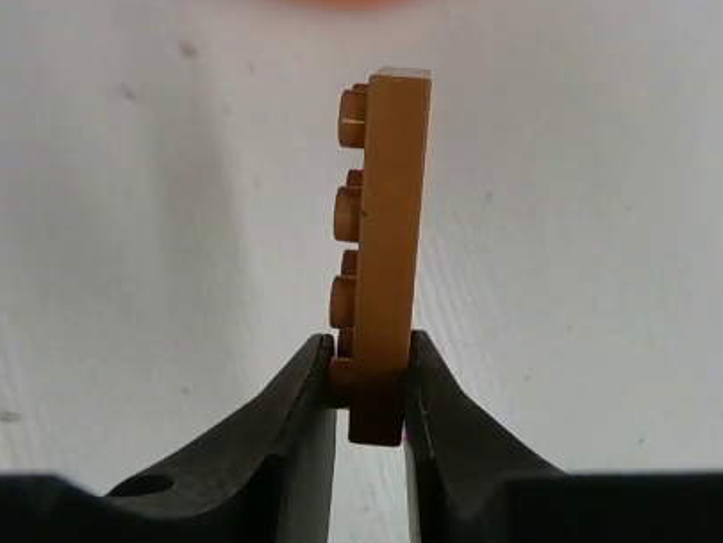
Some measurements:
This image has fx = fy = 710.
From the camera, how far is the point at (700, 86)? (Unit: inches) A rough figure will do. 11 inches
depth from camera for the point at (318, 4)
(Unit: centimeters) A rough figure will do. 25 centimeters
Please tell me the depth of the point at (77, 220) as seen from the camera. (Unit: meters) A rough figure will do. 0.24 meters
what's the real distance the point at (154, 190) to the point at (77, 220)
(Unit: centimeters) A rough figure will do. 3 centimeters
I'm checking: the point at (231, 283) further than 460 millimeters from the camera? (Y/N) N
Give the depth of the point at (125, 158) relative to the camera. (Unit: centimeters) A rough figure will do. 24 centimeters
